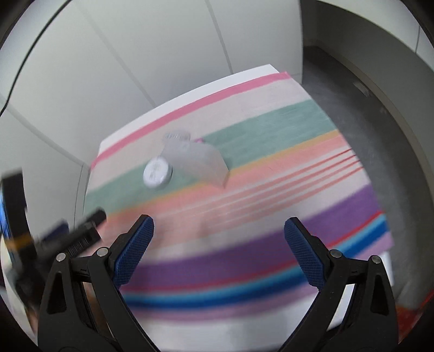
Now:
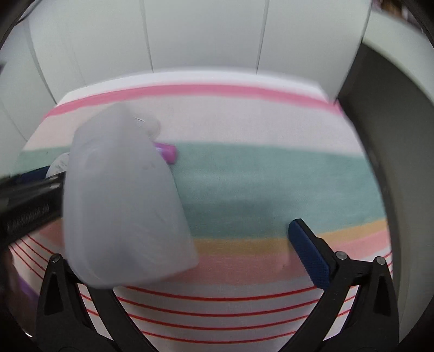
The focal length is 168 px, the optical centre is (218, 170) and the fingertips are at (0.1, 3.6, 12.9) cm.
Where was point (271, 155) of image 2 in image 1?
[248, 123]
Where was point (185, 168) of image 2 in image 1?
[212, 144]
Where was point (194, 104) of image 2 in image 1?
[201, 115]
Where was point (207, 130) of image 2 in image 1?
[213, 125]
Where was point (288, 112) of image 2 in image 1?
[253, 95]
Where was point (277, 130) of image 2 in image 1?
[248, 109]
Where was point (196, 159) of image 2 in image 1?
[214, 140]
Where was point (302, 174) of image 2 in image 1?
[267, 125]
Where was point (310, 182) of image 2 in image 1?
[273, 127]
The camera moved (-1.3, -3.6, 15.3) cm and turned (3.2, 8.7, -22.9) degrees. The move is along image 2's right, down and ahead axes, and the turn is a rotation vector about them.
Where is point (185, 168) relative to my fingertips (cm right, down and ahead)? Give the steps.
Match in image 1: (212, 144)
Lens distortion: small
Without the rotation = (212, 144) rotated by (-3.2, -8.7, 22.9) degrees = (196, 148)
Shift in y = 148 - 168 = -20 px
Pixels from centre = 148 - 170 = -22 px
Depth = (focal length * move down - pixels from centre * move ahead) / shift = (168 * (-3.6) - (-22) * 15.3) / (-20) = (-604.8 - (-336.6)) / (-20) = -268.2 / (-20) = 13.4 cm
Right of the camera = (x - centre x) * depth / focal length = (185 - 218) * 13.4 / 168 = -2.6 cm
Down from the camera = (y - centre y) * depth / focal length = (168 - 170) * 13.4 / 168 = -0.2 cm
Offset = (right, down, depth) - fingertips = (-2.6, -0.2, 13.4) - (0.1, 3.6, 12.9) = (-2.7, -3.8, 0.5) cm
If I closed now, would that point be between the fingertips? no
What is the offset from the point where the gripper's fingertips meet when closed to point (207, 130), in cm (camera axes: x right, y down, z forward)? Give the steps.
Match in image 1: (213, 125)
Lens distortion: small
Without the rotation = (213, 125) rotated by (-3.2, -8.7, 22.9) degrees = (204, 131)
Shift in x = 204 - 207 = -3 px, too small to triangulate
Estimated depth ≈ 16.7 cm
Right of the camera ≈ -1.0 cm
Down from the camera ≈ -4.2 cm
Offset = (right, down, depth) - fingertips = (-1.0, -4.2, 16.7) - (0.1, 3.6, 12.9) = (-1.1, -7.8, 3.8) cm
If I closed now, would that point be between the fingertips? no
